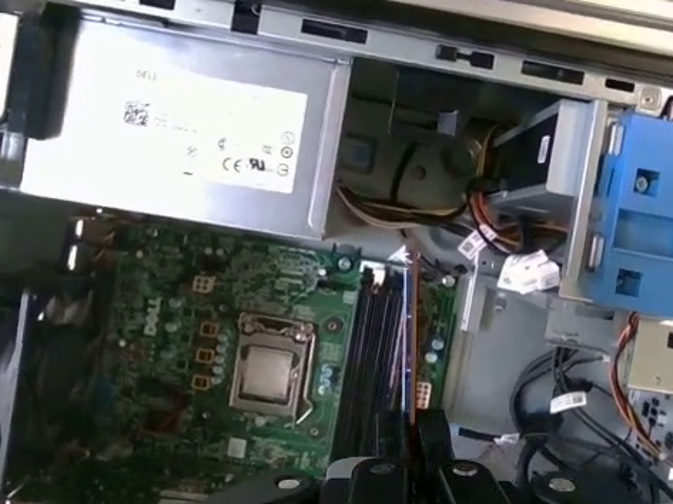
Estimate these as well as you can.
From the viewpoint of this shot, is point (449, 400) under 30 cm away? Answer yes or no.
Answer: No.
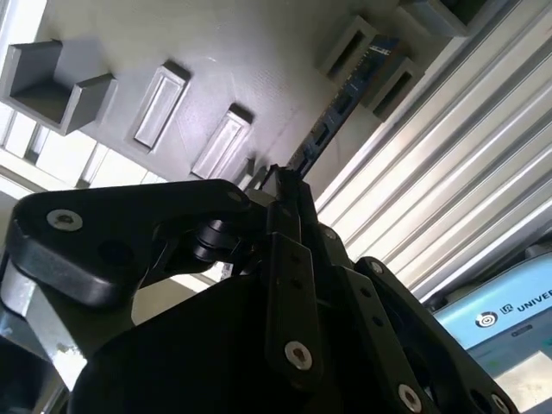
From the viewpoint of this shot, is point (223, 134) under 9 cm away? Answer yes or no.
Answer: No.
